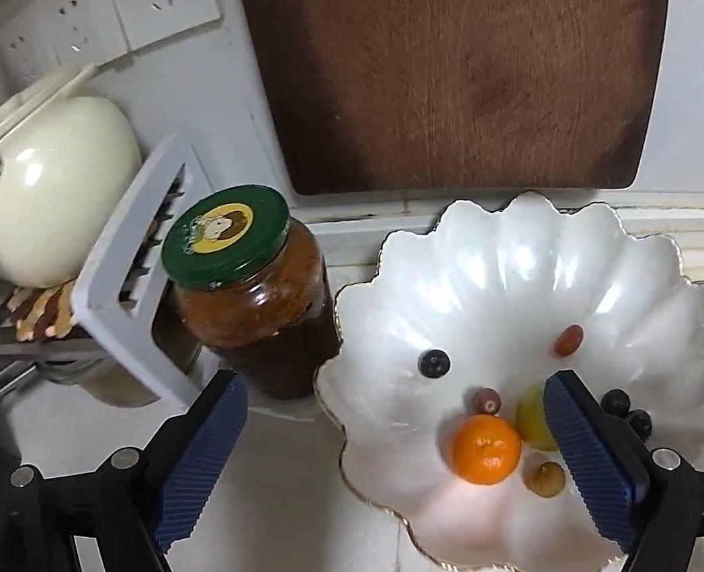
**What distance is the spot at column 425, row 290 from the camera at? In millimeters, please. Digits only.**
308

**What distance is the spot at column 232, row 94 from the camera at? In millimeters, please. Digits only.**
285

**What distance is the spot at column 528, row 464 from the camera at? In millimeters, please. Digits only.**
231

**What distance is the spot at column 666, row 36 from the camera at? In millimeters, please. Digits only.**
188

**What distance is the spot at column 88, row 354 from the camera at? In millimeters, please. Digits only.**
220

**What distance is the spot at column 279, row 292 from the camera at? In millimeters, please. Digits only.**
234

